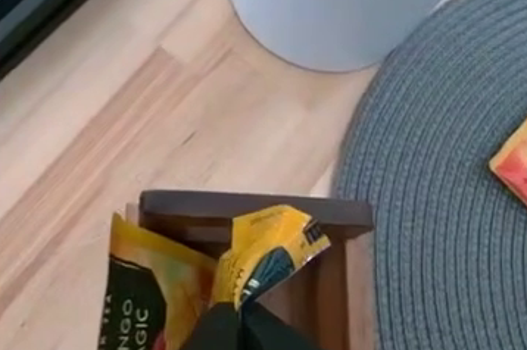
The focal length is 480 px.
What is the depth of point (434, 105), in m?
0.220
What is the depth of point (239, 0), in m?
0.213
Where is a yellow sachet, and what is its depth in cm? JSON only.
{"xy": [270, 247], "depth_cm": 10.2}
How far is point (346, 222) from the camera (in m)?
0.139
